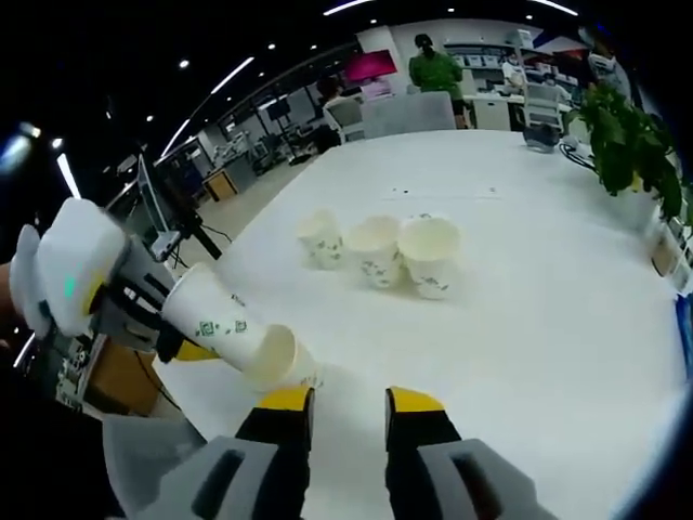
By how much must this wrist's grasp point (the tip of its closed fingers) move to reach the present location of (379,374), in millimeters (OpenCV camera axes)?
(24, 53, 110)

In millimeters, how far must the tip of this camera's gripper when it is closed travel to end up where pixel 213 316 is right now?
131

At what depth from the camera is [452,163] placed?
536 mm

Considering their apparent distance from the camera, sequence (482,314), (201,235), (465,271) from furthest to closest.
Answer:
(201,235) → (465,271) → (482,314)

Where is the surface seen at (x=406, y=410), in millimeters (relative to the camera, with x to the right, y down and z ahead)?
(24, 53, 78)

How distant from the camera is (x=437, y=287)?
25.8cm

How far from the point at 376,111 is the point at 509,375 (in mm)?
1114

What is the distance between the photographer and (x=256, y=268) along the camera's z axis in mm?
485

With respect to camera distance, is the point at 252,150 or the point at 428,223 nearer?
the point at 428,223

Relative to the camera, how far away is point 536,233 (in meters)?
0.280

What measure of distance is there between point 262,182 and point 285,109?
4.809 feet

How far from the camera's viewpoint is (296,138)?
382.0 cm

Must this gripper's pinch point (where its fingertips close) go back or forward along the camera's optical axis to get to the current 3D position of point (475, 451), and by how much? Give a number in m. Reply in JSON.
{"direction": "back", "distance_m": 0.085}

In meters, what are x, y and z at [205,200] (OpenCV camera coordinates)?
(-3.720, -2.002, 4.854)

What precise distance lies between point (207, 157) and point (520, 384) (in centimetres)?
636.1

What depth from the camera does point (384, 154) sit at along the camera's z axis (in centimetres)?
72.9

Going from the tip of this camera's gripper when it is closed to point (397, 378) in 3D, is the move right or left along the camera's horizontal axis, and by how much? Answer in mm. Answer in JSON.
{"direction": "right", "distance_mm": 43}

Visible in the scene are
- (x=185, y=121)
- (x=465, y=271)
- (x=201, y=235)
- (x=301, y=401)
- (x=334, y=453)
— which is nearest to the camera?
(x=301, y=401)

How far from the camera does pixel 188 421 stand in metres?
0.263

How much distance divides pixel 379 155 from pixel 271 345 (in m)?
0.764

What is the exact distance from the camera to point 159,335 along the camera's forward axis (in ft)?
0.494

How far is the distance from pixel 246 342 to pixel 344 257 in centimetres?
25.0

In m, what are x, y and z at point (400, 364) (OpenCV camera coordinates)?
(0.059, 0.097, 0.237)

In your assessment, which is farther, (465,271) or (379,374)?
(465,271)

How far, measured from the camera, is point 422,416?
71 mm

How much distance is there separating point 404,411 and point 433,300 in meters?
0.220

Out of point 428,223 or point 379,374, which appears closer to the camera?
point 379,374
